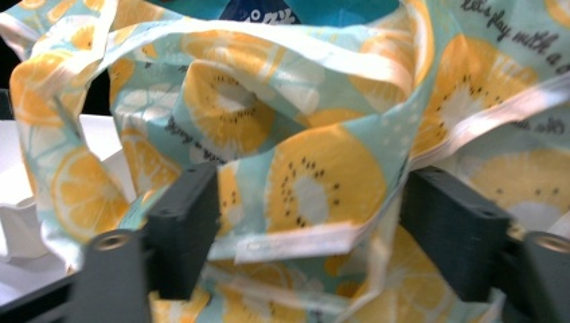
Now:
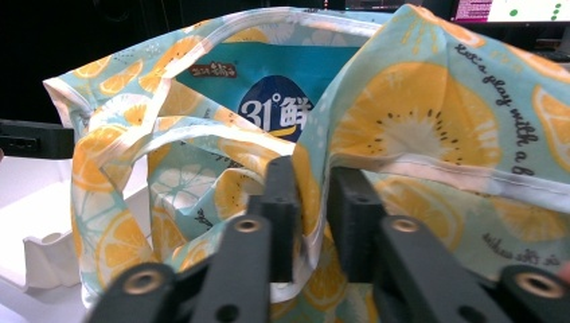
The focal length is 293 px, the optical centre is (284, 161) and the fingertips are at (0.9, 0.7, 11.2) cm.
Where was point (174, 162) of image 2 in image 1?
[139, 84]
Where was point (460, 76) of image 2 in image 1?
out of view
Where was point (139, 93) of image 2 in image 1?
[84, 13]
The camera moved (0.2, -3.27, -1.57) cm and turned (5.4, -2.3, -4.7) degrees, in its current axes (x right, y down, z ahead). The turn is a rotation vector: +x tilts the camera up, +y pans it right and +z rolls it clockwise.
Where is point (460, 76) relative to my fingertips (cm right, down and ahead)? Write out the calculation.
In image 1: out of view, so can't triangulate
Depth by eye ≈ 8.7 cm
Right of the camera = (x − centre x) × depth / focal length = (460 − 284) × 8.7 / 293 = 5.2 cm
Down from the camera = (y − centre y) × depth / focal length = (76 − 161) × 8.7 / 293 = -2.5 cm
Offset = (right, down, depth) − fingertips = (5.2, -2.5, 8.7) − (0.9, 0.7, 11.2) = (4.3, -3.2, -2.5) cm
Between the fingers? no
